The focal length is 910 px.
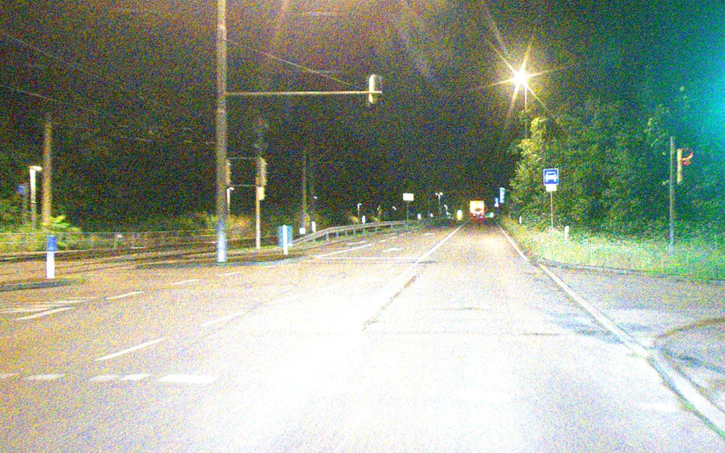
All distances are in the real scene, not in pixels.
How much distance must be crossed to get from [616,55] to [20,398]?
31.8 m

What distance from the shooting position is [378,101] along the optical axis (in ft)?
98.4

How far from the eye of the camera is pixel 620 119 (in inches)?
1259

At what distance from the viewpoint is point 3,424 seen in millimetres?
7066

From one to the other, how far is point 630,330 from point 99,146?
46.6 metres

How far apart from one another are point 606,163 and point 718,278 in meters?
12.1

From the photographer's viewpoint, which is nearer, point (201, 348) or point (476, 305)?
point (201, 348)

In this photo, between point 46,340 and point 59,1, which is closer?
point 46,340

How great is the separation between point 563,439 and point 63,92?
53.2 metres

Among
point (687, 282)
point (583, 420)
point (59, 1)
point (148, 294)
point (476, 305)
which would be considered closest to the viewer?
point (583, 420)

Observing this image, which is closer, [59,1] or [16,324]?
[16,324]

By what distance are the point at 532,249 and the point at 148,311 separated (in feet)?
70.1

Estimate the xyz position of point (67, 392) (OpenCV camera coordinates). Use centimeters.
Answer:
(-259, 140, 834)

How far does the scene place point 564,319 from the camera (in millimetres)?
13926

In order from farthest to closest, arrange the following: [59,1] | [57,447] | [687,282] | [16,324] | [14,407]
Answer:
[59,1] > [687,282] > [16,324] > [14,407] > [57,447]

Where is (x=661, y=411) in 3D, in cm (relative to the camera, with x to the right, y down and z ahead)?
(247, 146, 742)

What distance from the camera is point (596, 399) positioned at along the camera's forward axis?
7924mm

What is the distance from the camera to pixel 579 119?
40.5m

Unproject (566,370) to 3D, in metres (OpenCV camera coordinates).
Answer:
(2.10, 1.42, 9.32)

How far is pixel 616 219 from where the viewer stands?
32825 mm

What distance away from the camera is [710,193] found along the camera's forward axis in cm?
2941

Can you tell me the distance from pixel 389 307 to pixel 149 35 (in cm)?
5176

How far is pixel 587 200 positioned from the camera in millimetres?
34478
